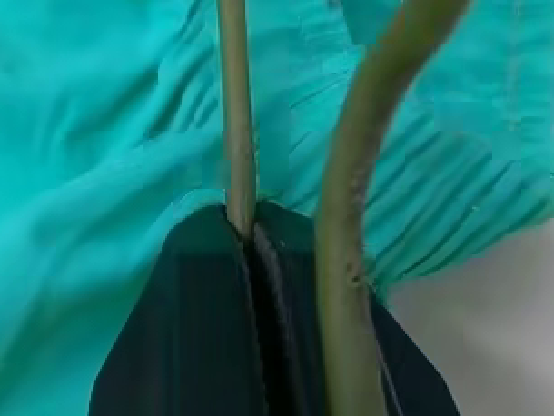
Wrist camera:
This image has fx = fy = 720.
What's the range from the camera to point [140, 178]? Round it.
10 cm
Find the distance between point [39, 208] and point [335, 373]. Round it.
5 cm
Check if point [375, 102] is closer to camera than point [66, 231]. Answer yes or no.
yes
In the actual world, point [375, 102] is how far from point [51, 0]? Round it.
7 cm
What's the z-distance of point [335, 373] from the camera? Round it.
7 cm
